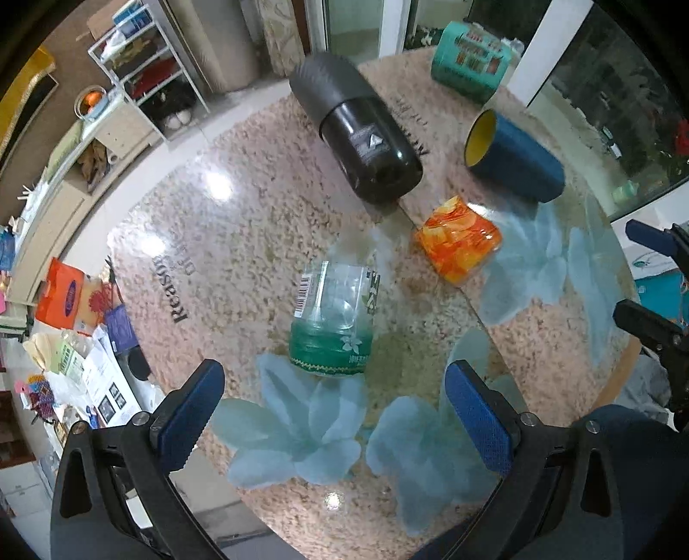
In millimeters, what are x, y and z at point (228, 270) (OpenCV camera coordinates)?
(-110, -16, 247)

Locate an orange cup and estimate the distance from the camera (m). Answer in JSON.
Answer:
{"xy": [459, 246], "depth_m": 0.186}

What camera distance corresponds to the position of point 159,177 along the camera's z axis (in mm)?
1096

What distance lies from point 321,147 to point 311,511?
40.2 centimetres

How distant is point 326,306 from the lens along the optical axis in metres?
0.179

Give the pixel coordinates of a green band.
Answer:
(332, 321)

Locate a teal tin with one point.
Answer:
(472, 60)

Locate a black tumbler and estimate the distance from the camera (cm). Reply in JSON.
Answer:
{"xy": [358, 129], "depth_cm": 19.1}

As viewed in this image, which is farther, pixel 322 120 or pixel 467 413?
pixel 322 120

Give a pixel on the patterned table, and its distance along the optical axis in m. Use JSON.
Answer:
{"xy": [241, 224], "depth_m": 0.253}

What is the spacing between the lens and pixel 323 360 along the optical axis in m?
0.172

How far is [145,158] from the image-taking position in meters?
1.115

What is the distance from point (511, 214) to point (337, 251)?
0.669 ft

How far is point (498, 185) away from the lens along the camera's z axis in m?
0.252

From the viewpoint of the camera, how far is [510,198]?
0.818 feet

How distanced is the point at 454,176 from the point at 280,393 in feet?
0.945

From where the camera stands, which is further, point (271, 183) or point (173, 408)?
point (271, 183)

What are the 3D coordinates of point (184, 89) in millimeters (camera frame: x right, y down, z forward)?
(-856, -1089, 964)

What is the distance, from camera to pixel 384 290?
240 millimetres

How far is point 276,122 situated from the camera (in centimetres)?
27.1

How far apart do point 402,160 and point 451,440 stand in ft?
0.875

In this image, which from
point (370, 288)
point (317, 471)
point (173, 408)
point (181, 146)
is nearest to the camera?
point (173, 408)
